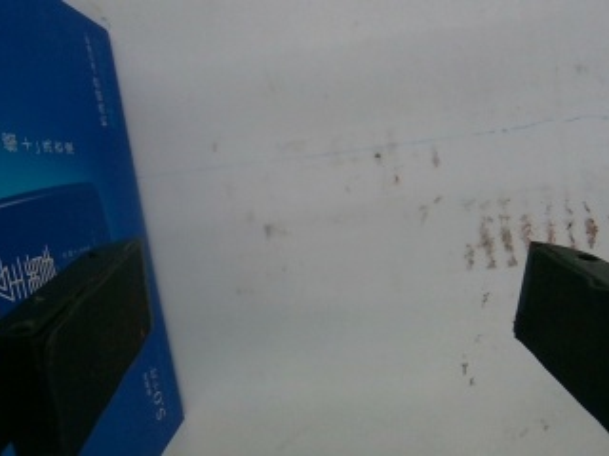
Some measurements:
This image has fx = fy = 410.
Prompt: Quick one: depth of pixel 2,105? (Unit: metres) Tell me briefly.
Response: The photo places pixel 2,105 at a depth of 0.147 metres.

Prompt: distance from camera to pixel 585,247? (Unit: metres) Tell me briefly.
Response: The range from the camera to pixel 585,247 is 0.237 metres.

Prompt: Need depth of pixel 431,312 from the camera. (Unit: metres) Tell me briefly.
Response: The distance from the camera to pixel 431,312 is 0.248 metres.

